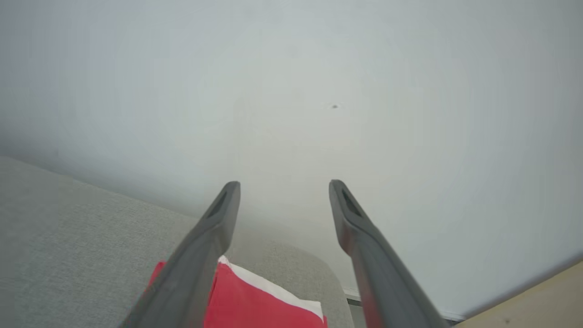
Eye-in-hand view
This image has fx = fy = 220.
(1) I'd like to know how much farther the spot at x=253, y=136 is than the spot at x=251, y=19 from where the camera is.
Solution: About 8.9 centimeters further away.
(2) Quick one: depth of the spot at x=68, y=310?
Solution: Roughly 17.5 centimeters from the viewpoint.
(3) Which of the spot at x=57, y=251 or the spot at x=249, y=23 is the shorter distance from the camera?
Solution: The spot at x=57, y=251, by the look of it.
(4) Estimate depth: the spot at x=107, y=35.
Solution: Its depth is about 29.3 centimeters.
(5) Find the distance between the spot at x=150, y=151 and the camera.
Solution: About 38.9 centimeters from the camera.
(6) Measure how far the spot at x=253, y=136 and the spot at x=68, y=310 are from each other.
Solution: Roughly 29.5 centimeters.
